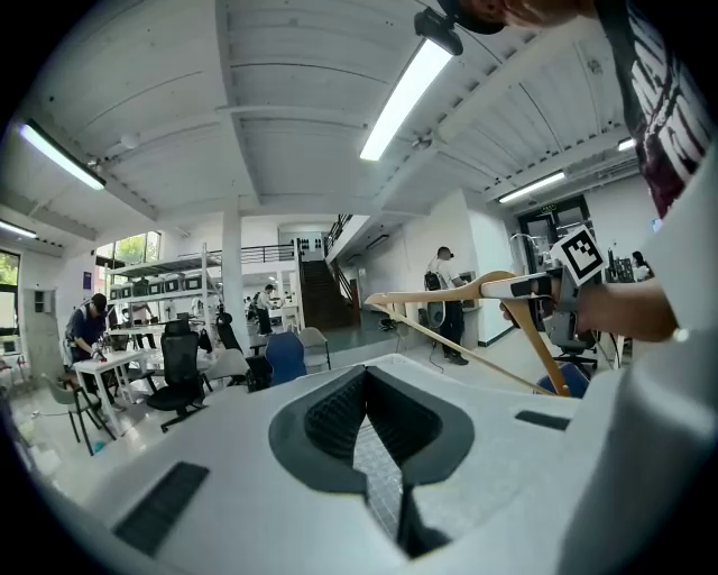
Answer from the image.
Input: Distance of the spot at (368, 178) from the lens?
Output: 226 cm
Input: How much further away from here is the spot at (358, 209) than the spot at (233, 376)?
Output: 125 cm
Input: For this image, is the camera closer to the spot at (432, 244) or not, when compared with the spot at (463, 271)?
Output: nope
Input: Depth-wise, the spot at (231, 362) or the spot at (411, 249): which comes first?
Output: the spot at (231, 362)
